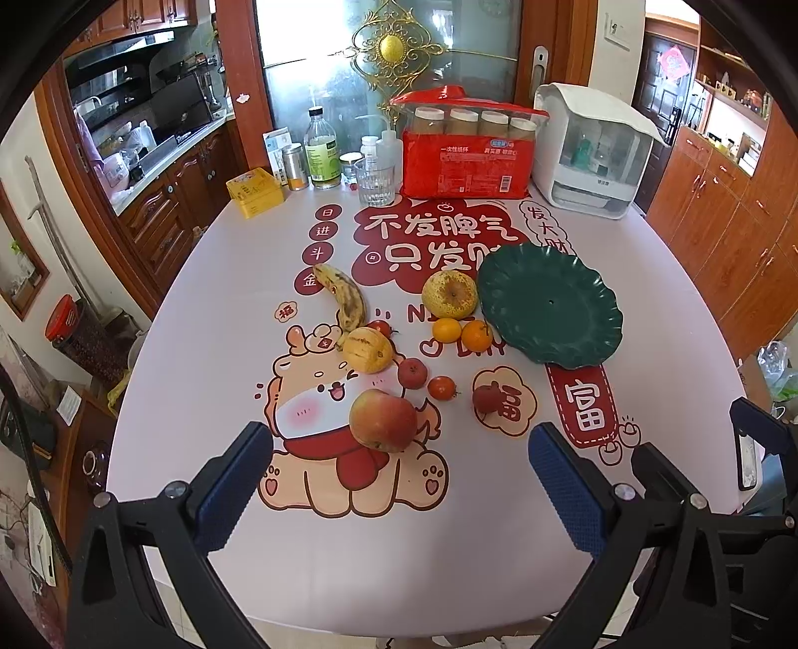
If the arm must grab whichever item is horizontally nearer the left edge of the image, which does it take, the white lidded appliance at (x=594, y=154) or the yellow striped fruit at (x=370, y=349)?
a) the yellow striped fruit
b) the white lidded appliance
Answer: a
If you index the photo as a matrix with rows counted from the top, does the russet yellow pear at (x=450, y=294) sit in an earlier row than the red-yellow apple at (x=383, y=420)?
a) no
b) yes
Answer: b
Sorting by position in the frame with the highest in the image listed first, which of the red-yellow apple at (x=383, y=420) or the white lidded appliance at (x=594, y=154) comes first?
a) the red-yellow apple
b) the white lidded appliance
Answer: b
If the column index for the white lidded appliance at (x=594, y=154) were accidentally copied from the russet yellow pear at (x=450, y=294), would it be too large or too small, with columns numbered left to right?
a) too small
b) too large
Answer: a
